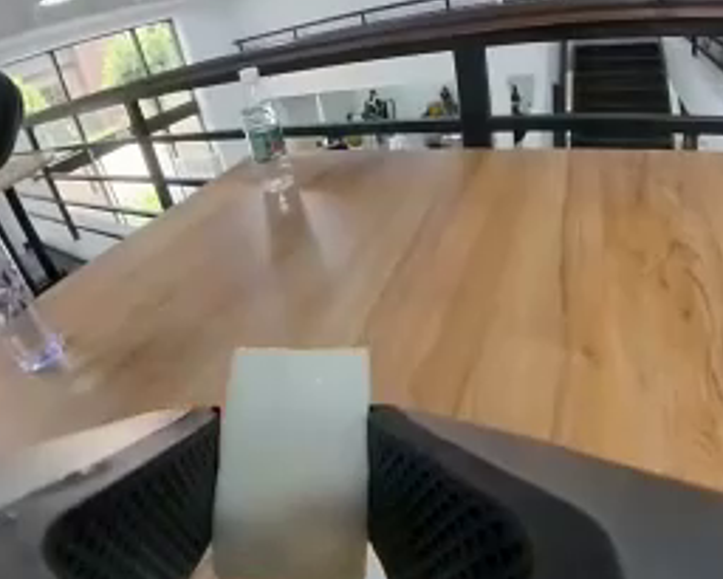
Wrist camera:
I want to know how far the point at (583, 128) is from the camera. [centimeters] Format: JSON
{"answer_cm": 74.1}
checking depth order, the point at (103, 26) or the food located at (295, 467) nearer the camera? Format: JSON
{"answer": "food located at (295, 467)"}
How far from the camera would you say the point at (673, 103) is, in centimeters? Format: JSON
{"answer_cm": 386.0}
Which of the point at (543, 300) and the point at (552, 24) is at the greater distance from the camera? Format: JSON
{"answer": "point at (552, 24)"}
